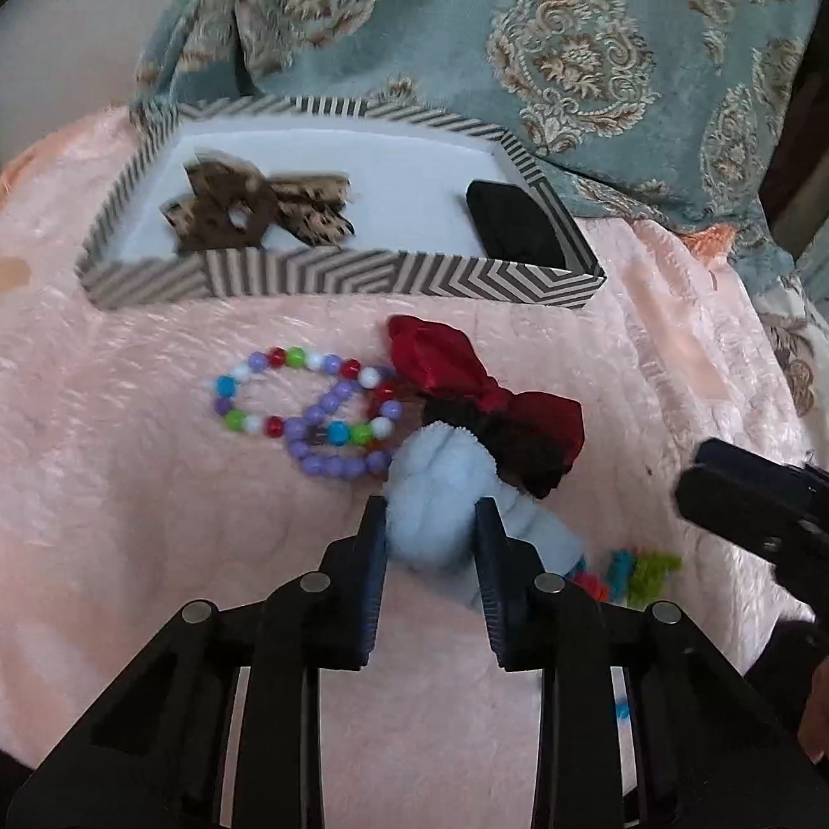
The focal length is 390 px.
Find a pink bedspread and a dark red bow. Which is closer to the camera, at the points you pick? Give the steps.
Pink bedspread: pixel (113, 536), depth: about 11.3 cm
Dark red bow: pixel (432, 355), depth: about 16.4 cm
Comparison: 11.3 < 16.4
Closer: pink bedspread
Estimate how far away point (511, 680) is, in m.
0.132
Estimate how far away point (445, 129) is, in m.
0.317
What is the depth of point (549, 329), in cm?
24.7
